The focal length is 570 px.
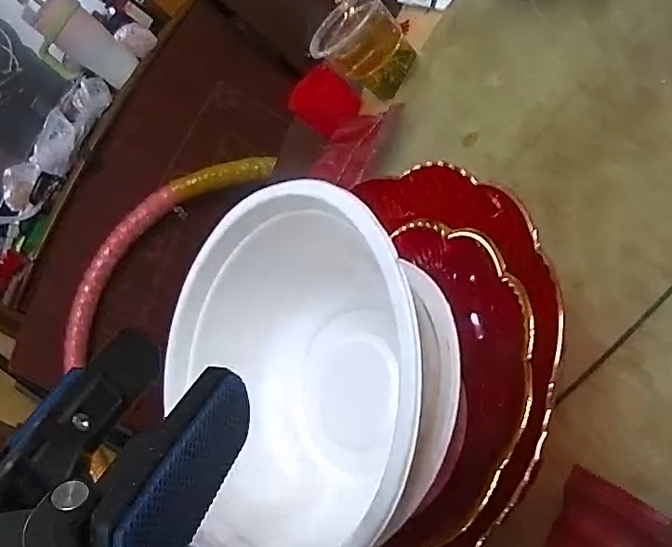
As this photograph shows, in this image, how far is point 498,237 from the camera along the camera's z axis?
0.712 ft

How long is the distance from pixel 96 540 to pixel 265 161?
1.07 metres

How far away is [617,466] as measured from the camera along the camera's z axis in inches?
8.01

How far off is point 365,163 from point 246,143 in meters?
0.84

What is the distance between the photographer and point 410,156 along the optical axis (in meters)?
0.40

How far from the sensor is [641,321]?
0.22 meters

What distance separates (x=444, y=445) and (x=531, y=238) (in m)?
0.08

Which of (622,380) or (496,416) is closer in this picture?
(496,416)

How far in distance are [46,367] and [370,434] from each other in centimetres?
95.0

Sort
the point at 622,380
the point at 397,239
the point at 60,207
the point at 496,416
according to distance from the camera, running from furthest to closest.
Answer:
the point at 60,207 → the point at 397,239 → the point at 622,380 → the point at 496,416

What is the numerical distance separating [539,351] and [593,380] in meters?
0.07

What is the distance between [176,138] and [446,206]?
1.00m

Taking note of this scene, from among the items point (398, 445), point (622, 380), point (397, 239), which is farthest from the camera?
point (397, 239)

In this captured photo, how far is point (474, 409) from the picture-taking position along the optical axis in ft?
0.64

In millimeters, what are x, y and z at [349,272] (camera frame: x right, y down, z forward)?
(5, -1, 244)

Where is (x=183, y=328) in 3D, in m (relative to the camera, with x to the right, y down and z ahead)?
(-0.071, 0.026, 0.259)

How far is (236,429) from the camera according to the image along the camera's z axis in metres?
0.11

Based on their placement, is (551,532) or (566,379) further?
(566,379)

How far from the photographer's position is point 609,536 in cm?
17.3

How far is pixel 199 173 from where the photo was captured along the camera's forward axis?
1.08 metres

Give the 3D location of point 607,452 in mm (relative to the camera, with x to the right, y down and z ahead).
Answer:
(107, 77, 209)

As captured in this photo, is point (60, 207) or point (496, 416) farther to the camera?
point (60, 207)

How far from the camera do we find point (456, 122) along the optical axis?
38.0cm
